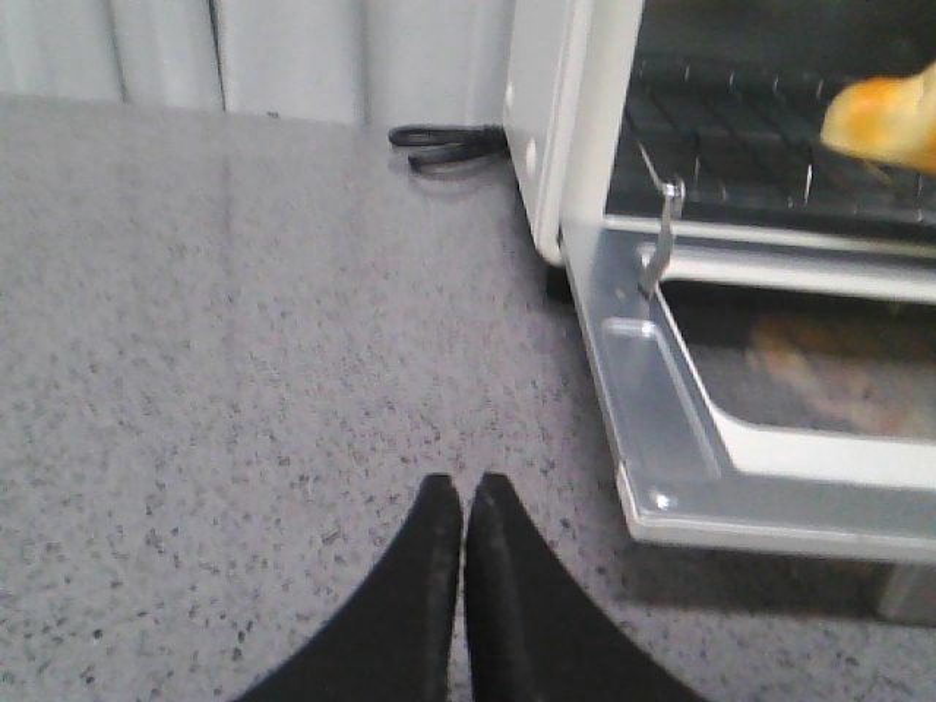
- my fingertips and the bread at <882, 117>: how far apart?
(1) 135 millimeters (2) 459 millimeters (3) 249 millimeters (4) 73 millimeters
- (3) 249 millimeters
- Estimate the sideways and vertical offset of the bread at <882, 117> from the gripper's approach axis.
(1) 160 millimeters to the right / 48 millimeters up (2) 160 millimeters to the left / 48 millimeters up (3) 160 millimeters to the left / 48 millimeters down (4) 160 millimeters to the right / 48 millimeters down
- (1) 160 millimeters to the right / 48 millimeters up
